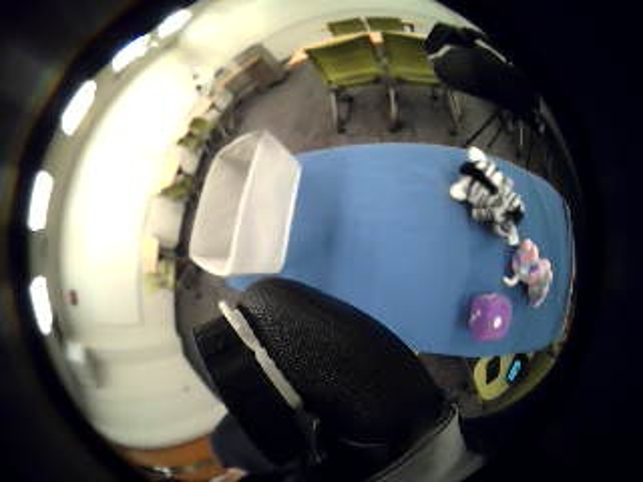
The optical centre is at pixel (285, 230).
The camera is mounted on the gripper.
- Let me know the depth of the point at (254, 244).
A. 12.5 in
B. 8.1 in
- A
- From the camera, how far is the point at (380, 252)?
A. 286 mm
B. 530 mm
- A
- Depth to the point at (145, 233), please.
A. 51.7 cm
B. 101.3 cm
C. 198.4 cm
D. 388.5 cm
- C
